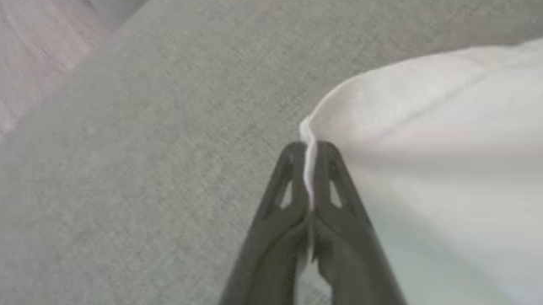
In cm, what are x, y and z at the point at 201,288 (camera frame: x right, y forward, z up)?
(-2.6, 16.3, -5.2)

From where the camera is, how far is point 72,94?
23.8 cm

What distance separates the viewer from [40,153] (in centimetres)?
22.7

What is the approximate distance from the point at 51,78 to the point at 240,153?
0.72m

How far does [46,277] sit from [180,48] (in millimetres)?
124

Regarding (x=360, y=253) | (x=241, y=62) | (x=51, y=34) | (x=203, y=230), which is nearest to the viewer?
(x=360, y=253)

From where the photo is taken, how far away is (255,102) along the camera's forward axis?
185 mm

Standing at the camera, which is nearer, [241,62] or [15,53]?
[241,62]

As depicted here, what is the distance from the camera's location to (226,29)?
21.0cm

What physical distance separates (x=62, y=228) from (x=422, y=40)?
0.597ft

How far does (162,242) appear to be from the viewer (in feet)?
0.58

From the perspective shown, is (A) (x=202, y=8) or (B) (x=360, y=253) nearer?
(B) (x=360, y=253)

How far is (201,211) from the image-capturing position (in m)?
0.17

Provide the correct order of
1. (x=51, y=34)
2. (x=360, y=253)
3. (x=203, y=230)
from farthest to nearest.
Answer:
(x=51, y=34), (x=203, y=230), (x=360, y=253)

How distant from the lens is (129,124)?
20.9cm

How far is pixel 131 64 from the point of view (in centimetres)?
22.9

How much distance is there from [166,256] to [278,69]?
93 millimetres

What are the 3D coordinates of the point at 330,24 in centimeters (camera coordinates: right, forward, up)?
(2.7, 18.6, 6.0)

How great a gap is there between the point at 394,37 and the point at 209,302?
13.0 cm

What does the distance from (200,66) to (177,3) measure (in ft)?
0.19

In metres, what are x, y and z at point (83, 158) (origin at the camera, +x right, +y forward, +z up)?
(-0.093, 0.212, -0.003)

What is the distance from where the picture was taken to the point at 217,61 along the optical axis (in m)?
0.20

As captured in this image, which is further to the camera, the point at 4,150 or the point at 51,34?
the point at 51,34
